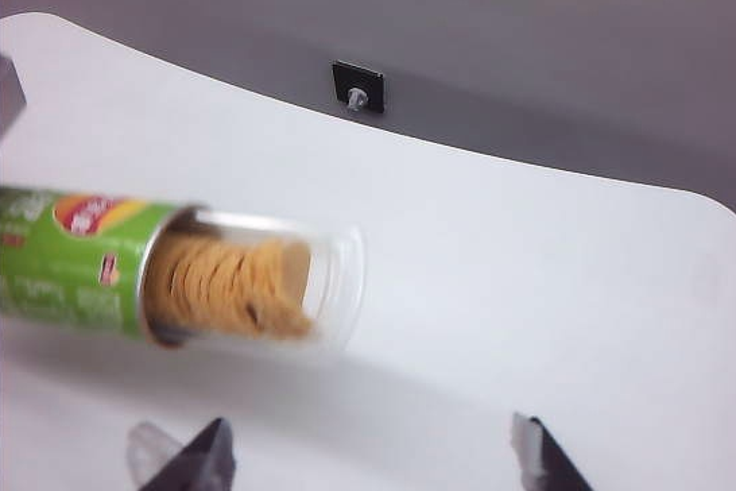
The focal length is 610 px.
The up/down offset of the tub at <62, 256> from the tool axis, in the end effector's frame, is 8.3 cm down.
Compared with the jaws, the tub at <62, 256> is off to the left.
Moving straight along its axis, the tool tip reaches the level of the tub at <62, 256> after 14.5 cm.
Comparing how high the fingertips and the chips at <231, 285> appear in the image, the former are lower.
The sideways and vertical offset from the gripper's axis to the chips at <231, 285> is 8.0 cm to the left and 9.1 cm down.
